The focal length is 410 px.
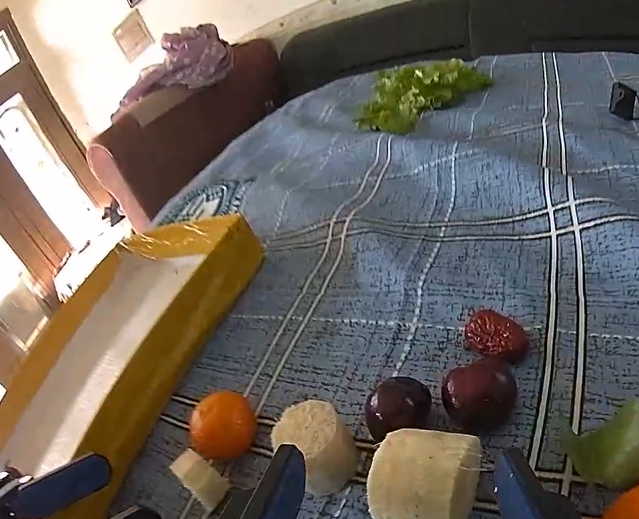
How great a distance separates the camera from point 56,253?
272.0cm

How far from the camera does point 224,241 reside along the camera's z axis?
0.932 feet

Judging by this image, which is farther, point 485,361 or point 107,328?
point 107,328

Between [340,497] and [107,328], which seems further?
[107,328]

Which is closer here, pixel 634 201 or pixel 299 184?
pixel 634 201

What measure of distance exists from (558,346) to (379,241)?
12.9 centimetres

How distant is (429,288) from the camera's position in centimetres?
20.8

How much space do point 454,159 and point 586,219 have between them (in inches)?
4.72

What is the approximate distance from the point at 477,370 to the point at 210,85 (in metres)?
1.58

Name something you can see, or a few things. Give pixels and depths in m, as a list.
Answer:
- green leaf (629, 443): 0.090 m
- pale chunk (424, 483): 0.106 m

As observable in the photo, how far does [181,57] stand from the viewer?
132.7 centimetres

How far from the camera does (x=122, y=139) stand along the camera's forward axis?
125.2 centimetres

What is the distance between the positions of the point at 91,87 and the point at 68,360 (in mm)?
2973

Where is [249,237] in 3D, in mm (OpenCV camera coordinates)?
(-52, -18, 303)

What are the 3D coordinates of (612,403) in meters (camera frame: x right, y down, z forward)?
(0.111, 0.051, 0.120)

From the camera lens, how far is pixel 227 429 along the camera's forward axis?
17.3 centimetres

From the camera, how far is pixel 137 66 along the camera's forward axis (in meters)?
2.24

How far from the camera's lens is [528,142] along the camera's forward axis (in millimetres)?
290
